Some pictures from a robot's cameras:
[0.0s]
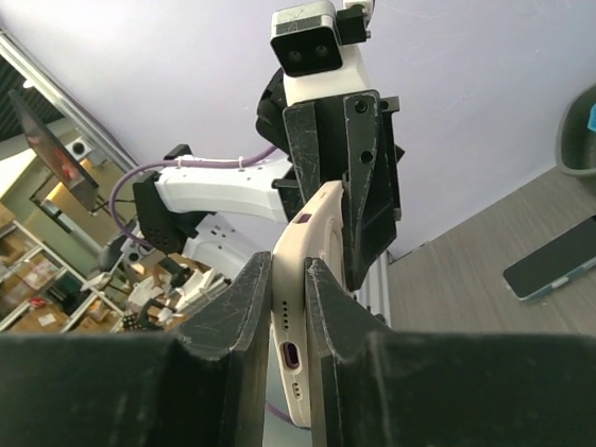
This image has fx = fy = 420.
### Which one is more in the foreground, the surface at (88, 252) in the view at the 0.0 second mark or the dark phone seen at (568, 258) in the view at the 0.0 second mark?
dark phone seen at (568, 258) in the view at the 0.0 second mark

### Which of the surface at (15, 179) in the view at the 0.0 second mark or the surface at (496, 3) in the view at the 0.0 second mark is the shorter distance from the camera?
surface at (496, 3) in the view at the 0.0 second mark

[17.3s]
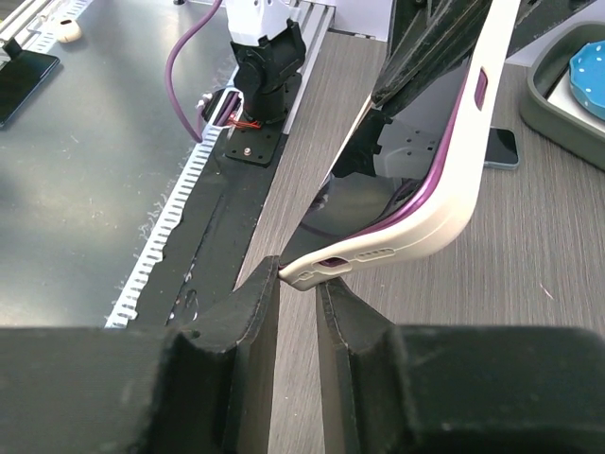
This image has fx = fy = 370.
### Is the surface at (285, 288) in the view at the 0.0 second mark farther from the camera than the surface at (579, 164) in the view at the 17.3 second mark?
no

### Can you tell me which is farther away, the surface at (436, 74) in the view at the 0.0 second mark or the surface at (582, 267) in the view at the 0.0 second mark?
surface at (436, 74) in the view at the 0.0 second mark

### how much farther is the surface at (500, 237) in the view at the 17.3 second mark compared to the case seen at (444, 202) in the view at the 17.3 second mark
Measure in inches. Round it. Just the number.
16

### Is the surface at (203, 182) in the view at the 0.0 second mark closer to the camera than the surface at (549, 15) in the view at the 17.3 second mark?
no

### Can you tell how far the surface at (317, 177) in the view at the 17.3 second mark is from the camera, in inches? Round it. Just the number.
21

